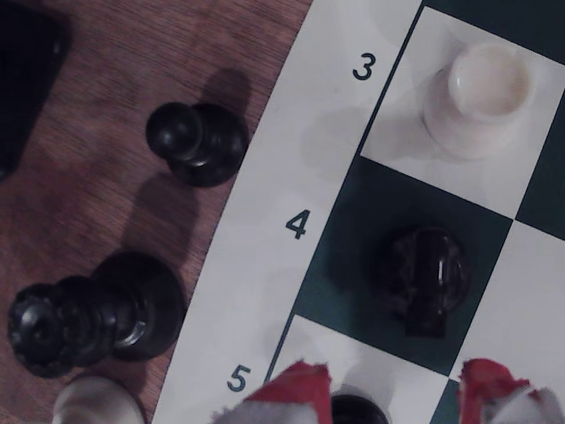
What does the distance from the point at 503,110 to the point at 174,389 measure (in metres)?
0.10

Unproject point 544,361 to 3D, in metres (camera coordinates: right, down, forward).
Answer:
(0.057, 0.033, 0.147)

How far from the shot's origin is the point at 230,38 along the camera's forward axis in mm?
162

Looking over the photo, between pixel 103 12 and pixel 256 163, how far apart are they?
58 mm

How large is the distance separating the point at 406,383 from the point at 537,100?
2.72 inches

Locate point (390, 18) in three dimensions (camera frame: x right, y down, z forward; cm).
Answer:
(2.3, -4.4, 15.6)

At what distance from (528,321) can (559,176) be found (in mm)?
33

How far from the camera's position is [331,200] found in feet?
0.51

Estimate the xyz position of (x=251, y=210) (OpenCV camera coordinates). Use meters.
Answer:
(-0.007, 0.000, 0.159)

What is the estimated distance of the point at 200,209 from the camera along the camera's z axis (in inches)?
6.35

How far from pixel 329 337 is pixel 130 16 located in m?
0.09

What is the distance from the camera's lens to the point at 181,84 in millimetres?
164

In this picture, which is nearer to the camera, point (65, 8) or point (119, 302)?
point (119, 302)

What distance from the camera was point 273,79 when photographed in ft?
0.53

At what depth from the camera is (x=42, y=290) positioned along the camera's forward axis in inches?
4.51

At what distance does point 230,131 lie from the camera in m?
0.15

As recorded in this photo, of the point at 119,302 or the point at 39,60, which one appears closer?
the point at 119,302

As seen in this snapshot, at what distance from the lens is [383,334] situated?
0.15 meters

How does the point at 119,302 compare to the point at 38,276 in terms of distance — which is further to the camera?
the point at 38,276

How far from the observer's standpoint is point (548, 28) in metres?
0.15
